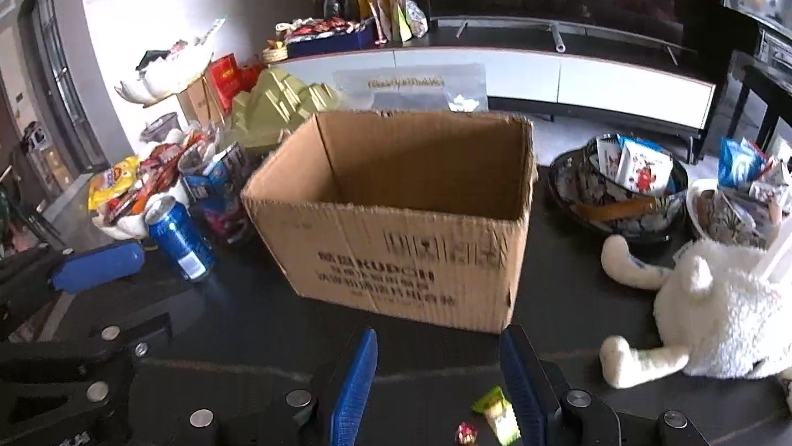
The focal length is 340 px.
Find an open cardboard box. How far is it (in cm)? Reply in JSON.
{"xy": [400, 259], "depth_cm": 25.8}
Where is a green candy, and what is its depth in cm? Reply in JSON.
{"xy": [497, 414], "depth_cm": 25.5}
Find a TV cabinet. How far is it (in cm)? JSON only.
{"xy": [544, 76], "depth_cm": 114.8}
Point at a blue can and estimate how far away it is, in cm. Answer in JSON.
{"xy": [181, 242], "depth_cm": 35.0}
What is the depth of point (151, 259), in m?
0.431
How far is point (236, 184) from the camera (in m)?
0.383
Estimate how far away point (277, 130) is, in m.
0.428
